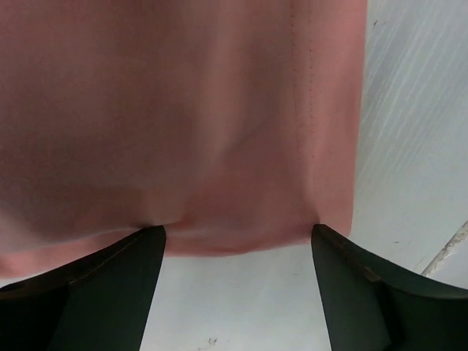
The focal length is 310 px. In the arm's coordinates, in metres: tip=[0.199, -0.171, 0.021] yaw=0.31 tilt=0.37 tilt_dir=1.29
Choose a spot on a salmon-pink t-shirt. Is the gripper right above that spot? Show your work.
Salmon-pink t-shirt: pixel (174, 118)
Where the gripper would land: (237, 229)
Error right in the picture ≈ -0.022 m
Error up in the picture ≈ 0.058 m
Picture right, in the arm's axes = (cos(yaw), sin(yaw)) = (cos(0.31), sin(0.31)) = (0.952, 0.305)
Picture up, in the arm's axes = (-sin(yaw), cos(yaw)) = (-0.305, 0.952)
Move = error right * picture right + error up * picture up = -0.022 * (0.952, 0.305) + 0.058 * (-0.305, 0.952) = (-0.039, 0.049) m
New position = tip + move = (0.199, -0.171) + (-0.039, 0.049) = (0.160, -0.122) m
Length of the move = sqrt((-0.039)^2 + 0.049^2) = 0.063 m
Lined up (within 0.02 m)? 0.063 >= 0.02, so no
